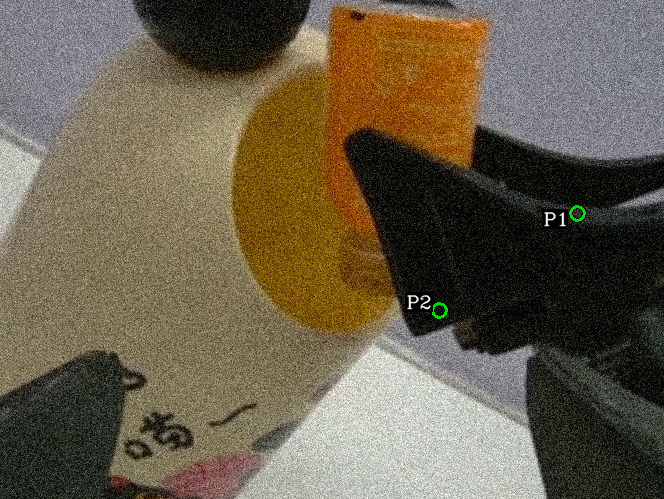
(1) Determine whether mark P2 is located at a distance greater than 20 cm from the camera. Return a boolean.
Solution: True
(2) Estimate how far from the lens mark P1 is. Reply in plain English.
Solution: I'd say 24.8 cm.
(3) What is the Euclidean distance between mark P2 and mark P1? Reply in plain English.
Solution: They're about 6.0 cm apart.
